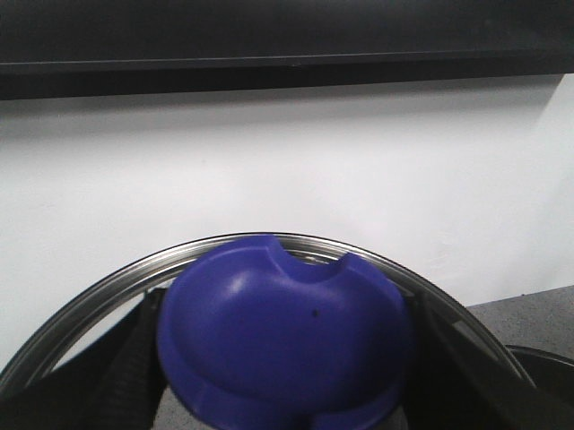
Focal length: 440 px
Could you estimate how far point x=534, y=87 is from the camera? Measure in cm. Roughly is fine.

Looks like 45 cm.

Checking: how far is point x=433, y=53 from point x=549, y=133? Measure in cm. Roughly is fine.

They're about 24 cm apart.

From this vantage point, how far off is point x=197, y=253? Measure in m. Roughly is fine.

0.20 m, roughly.

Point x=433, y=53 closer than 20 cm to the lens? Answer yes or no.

no

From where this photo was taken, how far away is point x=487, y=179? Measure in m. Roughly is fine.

0.48 m.

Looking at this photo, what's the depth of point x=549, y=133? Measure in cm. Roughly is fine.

48 cm, roughly.

